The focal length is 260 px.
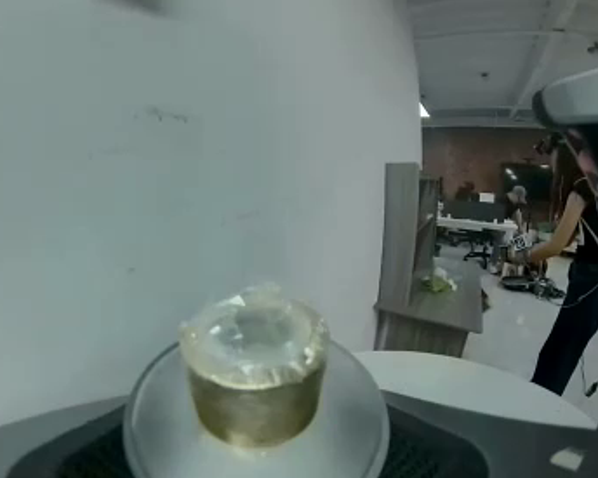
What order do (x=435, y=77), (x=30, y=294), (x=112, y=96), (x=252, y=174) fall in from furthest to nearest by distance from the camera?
(x=435, y=77), (x=252, y=174), (x=112, y=96), (x=30, y=294)

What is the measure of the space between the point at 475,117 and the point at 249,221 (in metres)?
7.20

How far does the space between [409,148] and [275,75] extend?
4.228ft

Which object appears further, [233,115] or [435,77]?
[435,77]

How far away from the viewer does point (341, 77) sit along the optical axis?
72.3 cm

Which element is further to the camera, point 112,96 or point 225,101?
point 225,101

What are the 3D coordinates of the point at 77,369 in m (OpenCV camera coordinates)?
(-0.254, 0.149, 0.215)

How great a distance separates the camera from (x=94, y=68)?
217 millimetres

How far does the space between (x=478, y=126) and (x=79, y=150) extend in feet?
24.36

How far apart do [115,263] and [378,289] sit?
110.8cm

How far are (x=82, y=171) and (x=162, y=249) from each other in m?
0.14

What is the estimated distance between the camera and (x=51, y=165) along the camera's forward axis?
0.637ft

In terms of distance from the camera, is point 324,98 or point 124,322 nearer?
point 124,322

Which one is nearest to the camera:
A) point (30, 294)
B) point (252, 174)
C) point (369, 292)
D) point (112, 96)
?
point (30, 294)

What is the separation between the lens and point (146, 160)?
0.29 m

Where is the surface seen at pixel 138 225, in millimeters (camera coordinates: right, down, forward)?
(-194, -21, 283)

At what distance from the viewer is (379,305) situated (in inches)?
45.32

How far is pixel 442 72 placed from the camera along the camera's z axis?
4154 millimetres

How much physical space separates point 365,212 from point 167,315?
0.77 meters

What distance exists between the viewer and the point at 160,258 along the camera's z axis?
31.2 cm

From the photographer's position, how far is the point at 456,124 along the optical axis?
5837 mm

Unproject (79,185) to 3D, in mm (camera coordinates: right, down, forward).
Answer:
(-230, -65, 220)

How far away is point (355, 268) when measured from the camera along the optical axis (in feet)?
2.94
